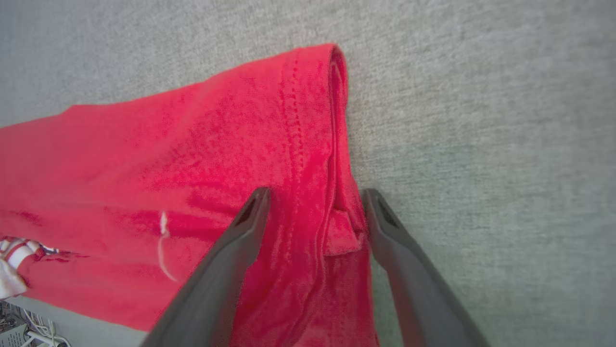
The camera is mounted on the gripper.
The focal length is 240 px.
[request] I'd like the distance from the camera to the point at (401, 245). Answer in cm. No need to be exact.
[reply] 7 centimetres
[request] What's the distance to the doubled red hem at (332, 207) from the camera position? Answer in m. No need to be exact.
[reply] 0.10 metres
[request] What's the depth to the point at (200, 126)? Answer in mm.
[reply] 108 millimetres
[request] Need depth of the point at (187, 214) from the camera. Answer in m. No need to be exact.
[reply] 0.12 metres
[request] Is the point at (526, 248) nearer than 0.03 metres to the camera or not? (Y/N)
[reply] N
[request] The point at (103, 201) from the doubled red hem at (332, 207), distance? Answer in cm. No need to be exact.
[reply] 14 centimetres
